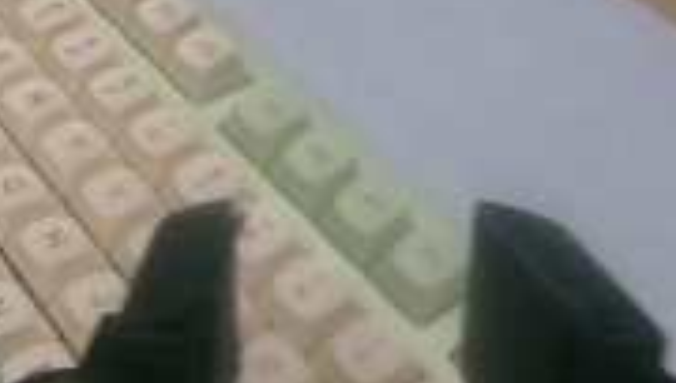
the spot at (392, 219) depth (from camera) (mm) ... 189
the spot at (538, 354) camera distance (mm) ... 84
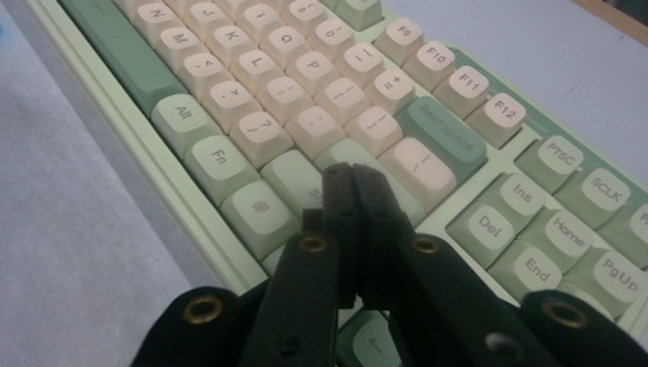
the spot at (635, 271) depth (from camera) (mm) ... 108
the spot at (289, 194) camera distance (mm) ... 110
